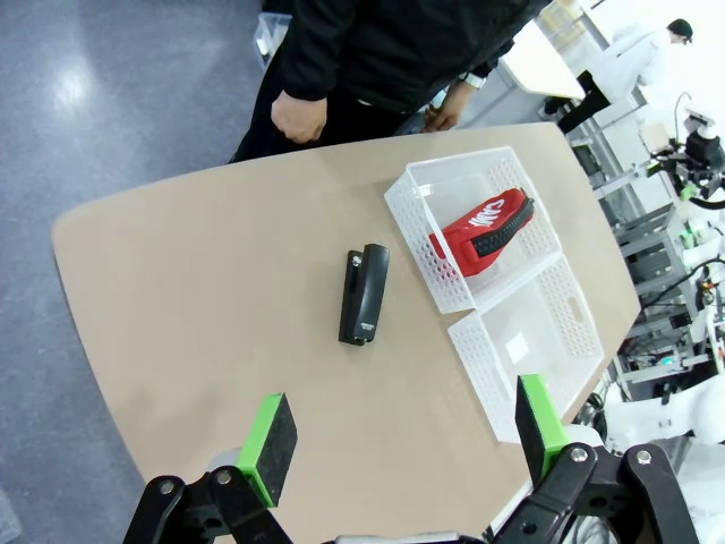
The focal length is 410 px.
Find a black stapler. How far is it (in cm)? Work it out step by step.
Position in the image: (366, 274)
Endpoints: (358, 345), (369, 244)
Size in pixels = sqrt((369 - 358)^2 + (345 - 244)^2) = 102 px
Real size: about 11.8 cm
Distance from the camera = focal length * real size / size in pixels = 410 * 11.8 / 102 = 47.4 cm
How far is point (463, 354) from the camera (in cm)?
56.3
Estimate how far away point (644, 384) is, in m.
2.664
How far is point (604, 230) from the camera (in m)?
0.987
